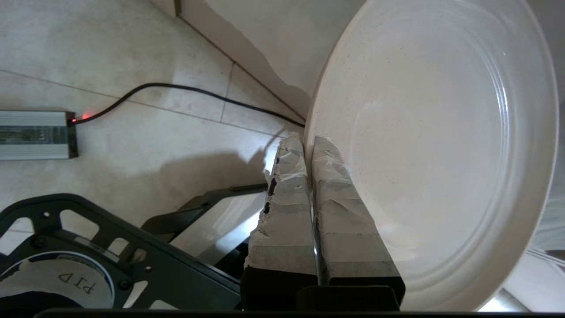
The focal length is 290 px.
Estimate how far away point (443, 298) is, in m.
0.170
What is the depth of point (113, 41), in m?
0.632
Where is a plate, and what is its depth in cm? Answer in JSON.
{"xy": [442, 154], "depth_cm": 18.0}
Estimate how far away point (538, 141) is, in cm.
18.4
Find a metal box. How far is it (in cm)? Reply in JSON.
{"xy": [35, 135], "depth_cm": 56.7}
